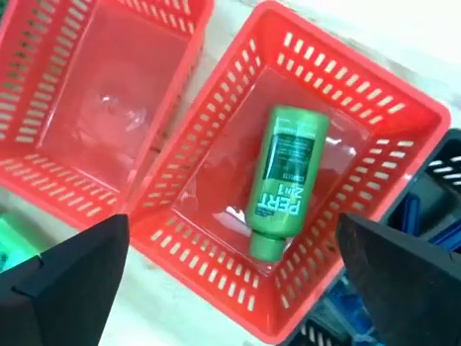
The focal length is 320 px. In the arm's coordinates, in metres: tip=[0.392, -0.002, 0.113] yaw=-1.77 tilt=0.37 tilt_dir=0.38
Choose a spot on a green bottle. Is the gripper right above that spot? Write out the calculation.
Green bottle: at (284, 183)
Spot straight below the gripper: (258, 199)
Error right in the image ≈ 0.015 m
Error up in the image ≈ 0.010 m
Image right, in the arm's axes = (cos(yaw), sin(yaw)) = (cos(-1.77), sin(-1.77)) = (-0.198, -0.980)
Image up, in the arm's axes = (-sin(yaw), cos(yaw)) = (0.980, -0.198)
Move = error right × image right + error up × image up = 0.015 × (-0.198, -0.980) + 0.010 × (0.980, -0.198) = (0.007, -0.017) m
Target = tip + move = (0.392, -0.002) + (0.007, -0.017) = (0.399, -0.019) m
Distance to move = √(0.007² + (-0.017)²) = 0.018 m
Lined up (within 0.02 m)? 0.018 < 0.02, so yes
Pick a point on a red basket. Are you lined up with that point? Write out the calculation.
Red basket: at (410, 118)
Spot straight below the gripper: (258, 199)
Error right in the image ≈ 0.081 m
Error up in the image ≈ 0.047 m
Image right, in the arm's axes = (cos(yaw), sin(yaw)) = (cos(-1.77), sin(-1.77)) = (-0.198, -0.980)
Image up, in the arm's axes = (-sin(yaw), cos(yaw)) = (0.980, -0.198)
Move = error right × image right + error up × image up = 0.081 × (-0.198, -0.980) + 0.047 × (0.980, -0.198) = (0.030, -0.089) m
Target = tip + move = (0.392, -0.002) + (0.030, -0.089) = (0.422, -0.091) m
Distance to move = √(0.030² + (-0.089)²) = 0.094 m
Lined up (within 0.02 m)? 0.094 ≥ 0.02, so no
